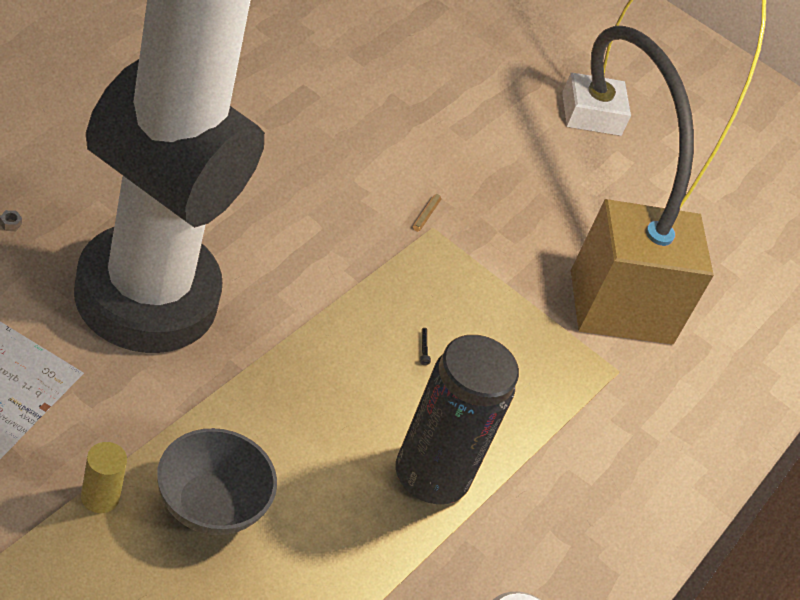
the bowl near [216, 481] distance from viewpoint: 1.23 m
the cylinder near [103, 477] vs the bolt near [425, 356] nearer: The cylinder
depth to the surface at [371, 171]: 1.51 m
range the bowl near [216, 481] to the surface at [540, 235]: 0.43 m
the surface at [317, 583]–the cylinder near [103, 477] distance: 0.18 m
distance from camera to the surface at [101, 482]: 1.17 m
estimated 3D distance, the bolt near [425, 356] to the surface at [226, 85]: 0.33 m
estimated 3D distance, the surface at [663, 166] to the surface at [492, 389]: 0.52 m
